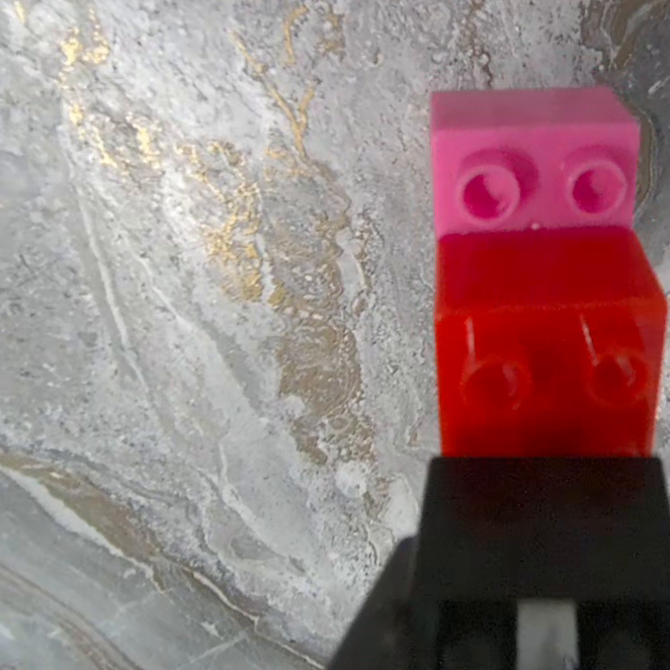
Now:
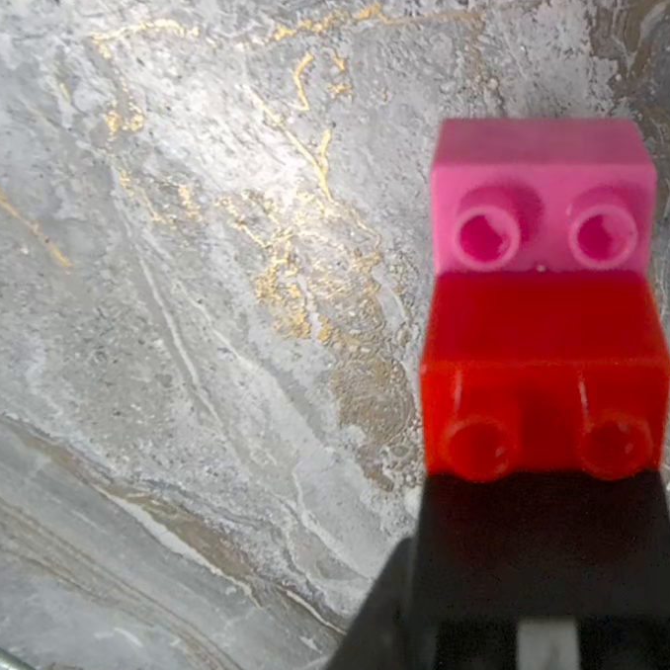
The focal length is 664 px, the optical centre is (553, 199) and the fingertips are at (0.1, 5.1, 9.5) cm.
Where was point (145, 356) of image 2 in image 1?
[69, 311]
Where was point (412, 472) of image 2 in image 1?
[348, 446]
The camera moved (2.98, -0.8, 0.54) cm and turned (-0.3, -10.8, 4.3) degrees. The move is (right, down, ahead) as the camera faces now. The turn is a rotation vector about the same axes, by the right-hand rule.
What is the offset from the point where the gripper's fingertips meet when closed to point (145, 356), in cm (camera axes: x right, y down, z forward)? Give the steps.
In image 1: (69, 311)
Lens distortion: small
Without the rotation = (69, 311) rotated by (0.3, 10.8, -4.3) degrees = (248, 324)
Shift in x = 248 - 145 = 103 px
Pixels from centre = 248 - 553 = -305 px
Depth = (focal length × move right - pixels from centre × move ahead) / shift = (664 × 2.98 - (-305) × 0.54) / 103 = (1978.72 - (-164.7)) / 103 = 2143.42 / 103 = 20.8 cm
Right of the camera ≈ -12.7 cm
Down from the camera ≈ 4.6 cm
Offset = (right, down, depth) - fingertips = (-12.7, 4.6, 20.8) - (0.1, 5.1, 9.5) = (-12.8, -0.5, 11.3) cm
Between the fingers? no
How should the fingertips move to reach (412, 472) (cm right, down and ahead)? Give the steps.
In image 1: (348, 446)
Lens distortion: small
Without the rotation = (348, 446) rotated by (0.3, 10.8, -4.3) degrees = (497, 443)
Shift in x = 497 - 412 = 85 px
Pixels from centre = 497 - 553 = -56 px
Depth = (focal length × move right - pixels from centre × move ahead) / shift = (664 × 2.98 - (-56) × 0.54) / 85 = (1978.72 - (-30.24)) / 85 = 2008.96 / 85 = 23.6 cm
Right of the camera ≈ -5.0 cm
Down from the camera ≈ 9.1 cm
Offset = (right, down, depth) - fingertips = (-5.0, 9.1, 23.6) - (0.1, 5.1, 9.5) = (-5.1, 4.0, 14.1) cm
Between the fingers? no
